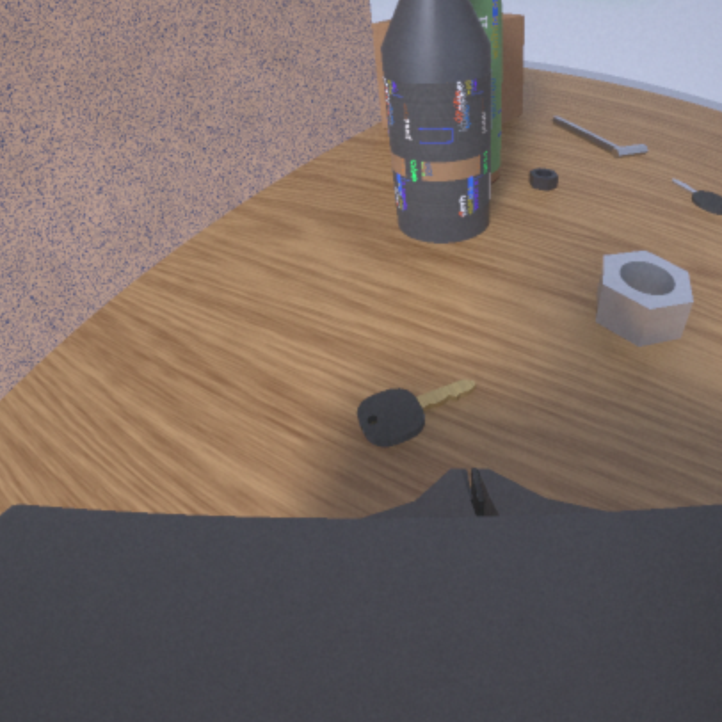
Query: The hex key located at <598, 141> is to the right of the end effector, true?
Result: Yep
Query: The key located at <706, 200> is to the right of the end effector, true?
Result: Yep
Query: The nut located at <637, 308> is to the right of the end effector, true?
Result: Yep
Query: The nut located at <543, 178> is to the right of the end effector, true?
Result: Yep
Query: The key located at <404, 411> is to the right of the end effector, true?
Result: Nope
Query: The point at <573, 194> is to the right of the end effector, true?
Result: Yep
